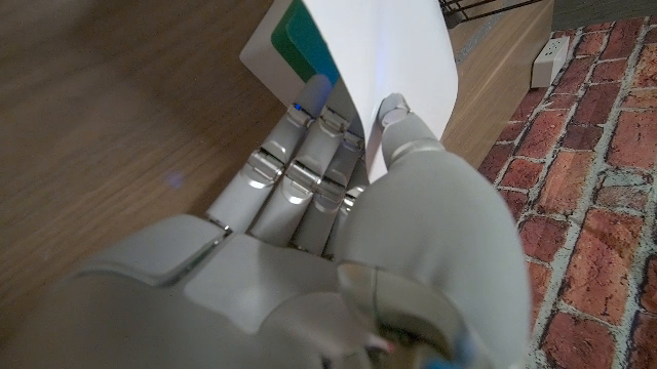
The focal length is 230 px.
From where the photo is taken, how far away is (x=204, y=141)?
0.180 m

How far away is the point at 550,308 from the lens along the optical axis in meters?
0.334

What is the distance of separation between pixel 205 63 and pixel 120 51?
47mm

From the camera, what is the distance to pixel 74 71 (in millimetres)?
133

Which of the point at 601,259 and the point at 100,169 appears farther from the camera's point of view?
the point at 601,259

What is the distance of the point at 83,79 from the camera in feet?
0.445

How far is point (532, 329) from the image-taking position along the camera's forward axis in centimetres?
32.7

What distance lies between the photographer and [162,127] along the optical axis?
6.40 inches

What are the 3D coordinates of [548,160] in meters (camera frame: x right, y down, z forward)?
(0.460, -0.063, 0.489)

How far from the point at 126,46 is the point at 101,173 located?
0.250 feet

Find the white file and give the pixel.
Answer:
(402, 56)

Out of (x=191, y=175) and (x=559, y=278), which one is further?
(x=559, y=278)

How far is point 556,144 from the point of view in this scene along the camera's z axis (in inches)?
20.09

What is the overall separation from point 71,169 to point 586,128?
820 mm

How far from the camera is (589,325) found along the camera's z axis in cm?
30.6

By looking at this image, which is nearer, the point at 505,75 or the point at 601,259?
the point at 601,259

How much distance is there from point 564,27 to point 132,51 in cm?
116.1

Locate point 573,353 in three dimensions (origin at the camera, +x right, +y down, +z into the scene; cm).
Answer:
(31.1, 19.2, 29.7)
